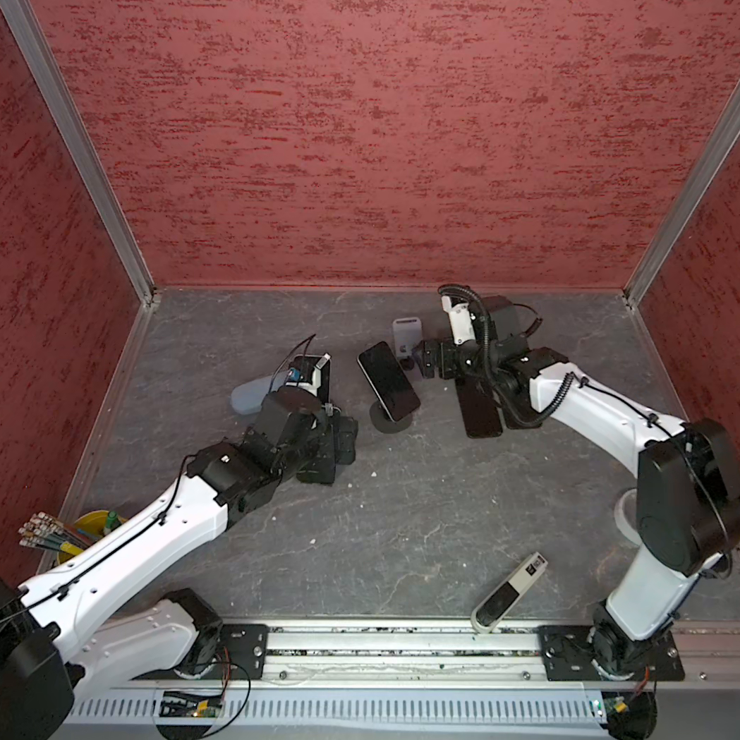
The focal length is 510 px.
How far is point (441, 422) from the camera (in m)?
1.01
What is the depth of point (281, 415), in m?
0.59
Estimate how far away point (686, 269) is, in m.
1.09
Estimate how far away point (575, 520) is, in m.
0.89
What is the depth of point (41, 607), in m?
0.42
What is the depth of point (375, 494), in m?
0.92
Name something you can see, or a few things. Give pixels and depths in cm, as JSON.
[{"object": "aluminium front rail", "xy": [172, 655], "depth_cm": 61.3}, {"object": "dark round stand", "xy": [382, 421], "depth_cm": 97.1}, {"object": "silver black remote device", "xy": [489, 616], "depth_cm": 74.1}]
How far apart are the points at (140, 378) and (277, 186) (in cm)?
49.5
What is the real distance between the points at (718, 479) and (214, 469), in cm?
52.3
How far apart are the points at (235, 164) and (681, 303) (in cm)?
98.0
